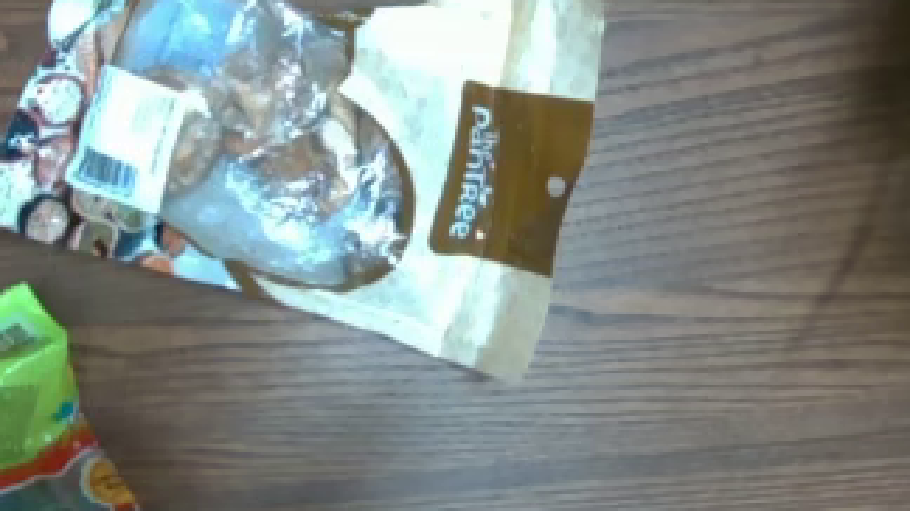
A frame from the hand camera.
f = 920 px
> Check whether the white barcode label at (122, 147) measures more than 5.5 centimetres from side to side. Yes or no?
no
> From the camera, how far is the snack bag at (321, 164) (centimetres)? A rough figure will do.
36 centimetres
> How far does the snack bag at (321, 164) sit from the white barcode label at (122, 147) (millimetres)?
75 millimetres
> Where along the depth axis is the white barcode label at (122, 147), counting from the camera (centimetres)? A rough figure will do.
34 centimetres
